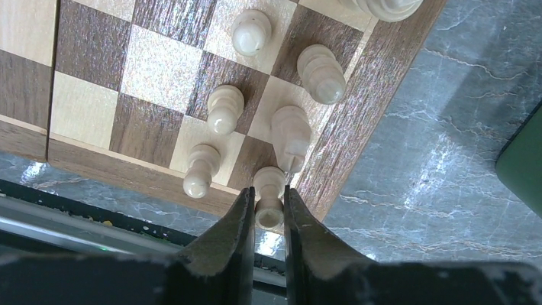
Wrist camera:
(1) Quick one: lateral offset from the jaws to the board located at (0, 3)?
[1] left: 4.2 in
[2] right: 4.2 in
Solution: 1
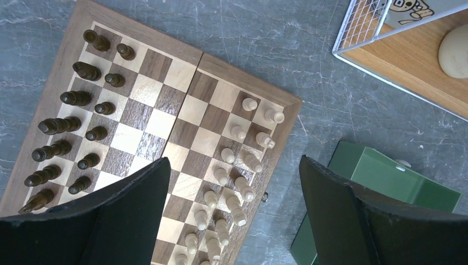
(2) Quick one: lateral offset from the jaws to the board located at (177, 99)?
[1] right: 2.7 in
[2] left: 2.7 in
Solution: 2
